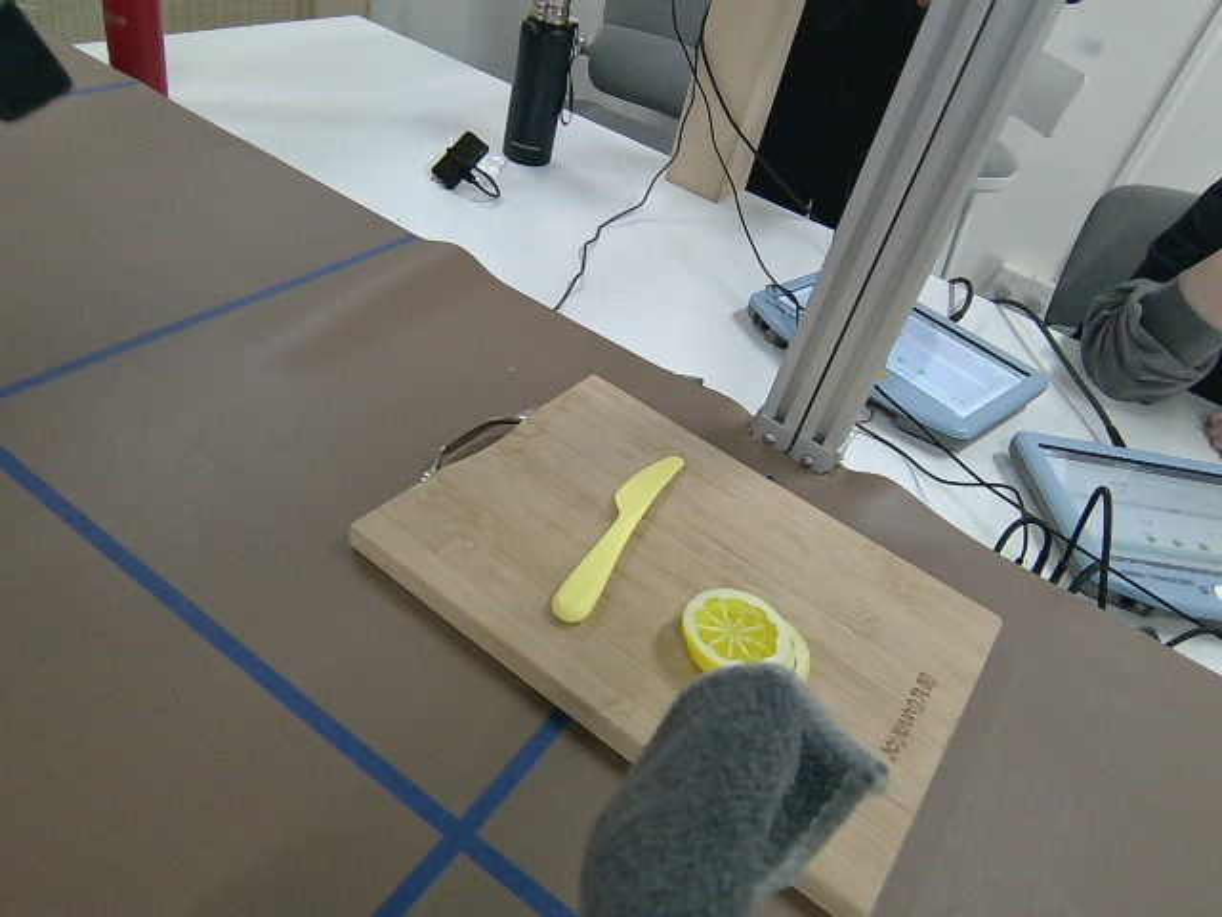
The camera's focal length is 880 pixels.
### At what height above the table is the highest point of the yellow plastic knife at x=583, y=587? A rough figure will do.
~0.02 m

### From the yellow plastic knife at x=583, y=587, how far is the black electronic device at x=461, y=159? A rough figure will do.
~0.81 m

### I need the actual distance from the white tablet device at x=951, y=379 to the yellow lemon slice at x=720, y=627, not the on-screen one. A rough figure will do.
~0.61 m

